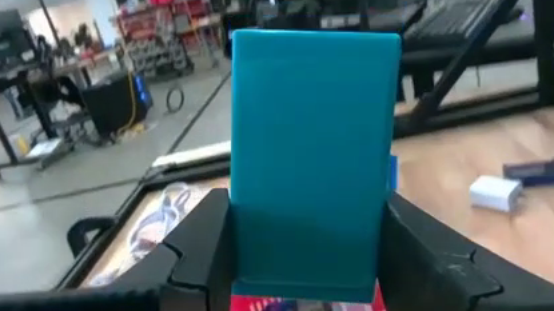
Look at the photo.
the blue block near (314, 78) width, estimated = 3.3 cm
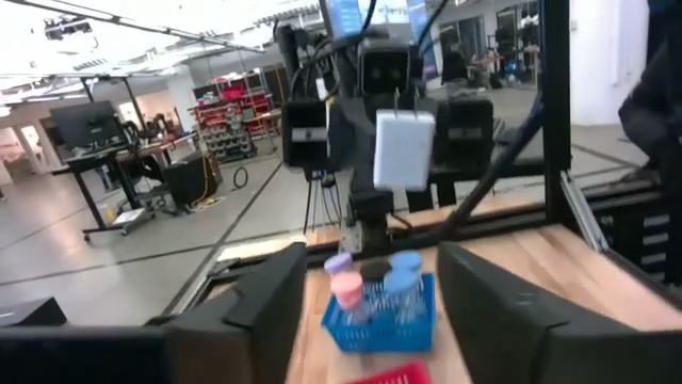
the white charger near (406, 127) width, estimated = 3.6 cm
